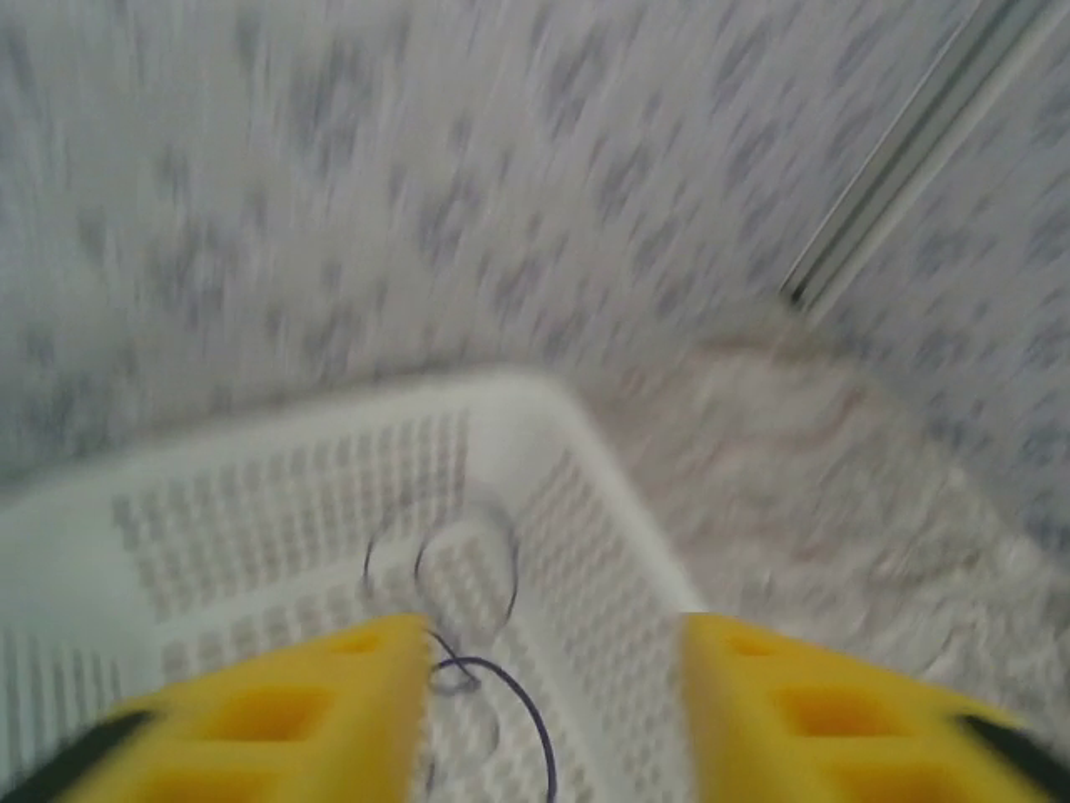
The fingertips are 27.3 cm off the table.
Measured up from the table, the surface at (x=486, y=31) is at 25.2 cm.
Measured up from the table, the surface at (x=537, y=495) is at 6.0 cm.
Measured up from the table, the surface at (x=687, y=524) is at 0.0 cm.
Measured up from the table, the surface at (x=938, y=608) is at 0.0 cm.
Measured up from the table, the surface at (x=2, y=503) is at 10.7 cm.
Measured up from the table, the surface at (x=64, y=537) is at 9.2 cm.
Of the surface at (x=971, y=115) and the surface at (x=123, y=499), the surface at (x=123, y=499) is lower.
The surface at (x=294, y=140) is 21.5 cm above the table.
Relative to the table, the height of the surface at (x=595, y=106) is 21.3 cm.
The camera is 36.5 cm above the table.
